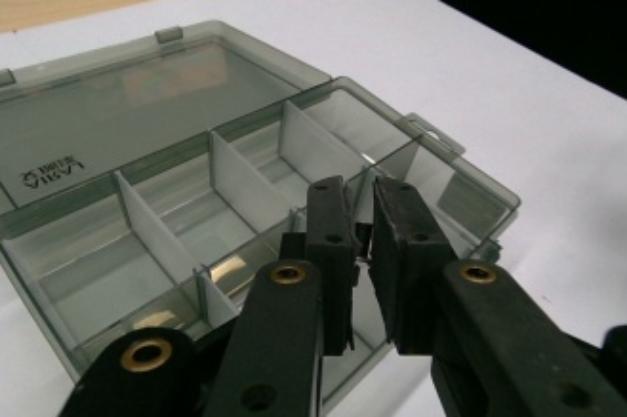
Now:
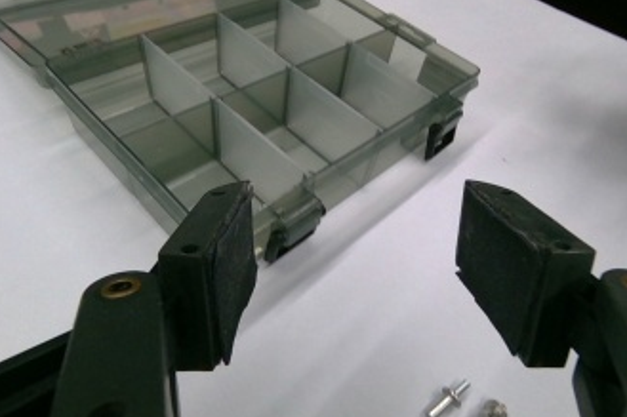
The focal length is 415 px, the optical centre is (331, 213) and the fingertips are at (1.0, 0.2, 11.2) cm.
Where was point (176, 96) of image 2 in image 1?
[157, 243]
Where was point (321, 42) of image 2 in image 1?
[331, 158]
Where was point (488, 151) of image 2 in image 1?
[526, 285]
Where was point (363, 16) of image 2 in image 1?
[379, 117]
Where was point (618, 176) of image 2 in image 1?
out of view
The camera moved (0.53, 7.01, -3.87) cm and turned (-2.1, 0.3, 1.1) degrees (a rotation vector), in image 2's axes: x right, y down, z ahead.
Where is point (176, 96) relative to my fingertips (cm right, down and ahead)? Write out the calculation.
Same point in image 1: (157, 243)
Lens distortion: small
Without the rotation = (157, 243) rotated by (2.1, -0.3, -1.1) degrees = (155, 231)
Parallax in y = 231 − 96 = 135 px
Pixels from centre = 231 − 213 = 18 px
Depth = (focal length × move down − pixels from centre × move ahead) / parallax = (415 × 7.01 − 18 × (-3.87)) / 135 = (2909.15 − (-69.66)) / 135 = 2978.81 / 135 = 22.1 cm
Right of the camera = (x − centre x) × depth / focal length = (176 − 331) × 22.1 / 415 = -8.3 cm
Down from the camera = (y − centre y) × depth / focal length = (96 − 213) × 22.1 / 415 = -6.2 cm
From the fingertips = (right, down, depth) − fingertips = (-8.3, -6.2, 22.1) − (1.0, 0.2, 11.2) = (-9.3, -6.4, 10.9) cm
Would closing now pinch that exact spot? no
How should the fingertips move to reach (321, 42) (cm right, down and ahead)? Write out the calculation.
Same point in image 1: (331, 158)
Lens distortion: small
Without the rotation = (331, 158) rotated by (2.1, -0.3, -1.1) degrees = (328, 142)
Parallax in y = 142 − 42 = 100 px
Pixels from centre = 142 − 213 = -71 px
Depth = (focal length × move down − pixels from centre × move ahead) / parallax = (415 × 7.01 − (-71) × (-3.87)) / 100 = (2909.15 − 274.77) / 100 = 2634.38 / 100 = 26.3 cm
Right of the camera = (x − centre x) × depth / focal length = (321 − 331) × 26.3 / 415 = -0.6 cm
Down from the camera = (y − centre y) × depth / focal length = (42 − 213) × 26.3 / 415 = -10.8 cm
From the fingertips = (right, down, depth) − fingertips = (-0.6, -10.8, 26.3) − (1.0, 0.2, 11.2) = (-1.6, -11.0, 15.1) cm
Would closing now pinch that exact spot? no
